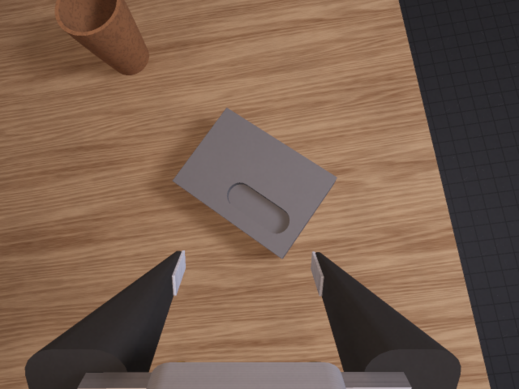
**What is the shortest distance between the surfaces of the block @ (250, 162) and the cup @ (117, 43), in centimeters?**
13.8

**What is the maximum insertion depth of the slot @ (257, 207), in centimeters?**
0.8

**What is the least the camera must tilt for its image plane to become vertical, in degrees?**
78

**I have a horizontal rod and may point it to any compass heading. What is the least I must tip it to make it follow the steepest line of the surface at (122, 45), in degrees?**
83

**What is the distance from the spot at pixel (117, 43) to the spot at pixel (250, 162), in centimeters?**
20.0

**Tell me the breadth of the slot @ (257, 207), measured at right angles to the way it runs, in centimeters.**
2.7

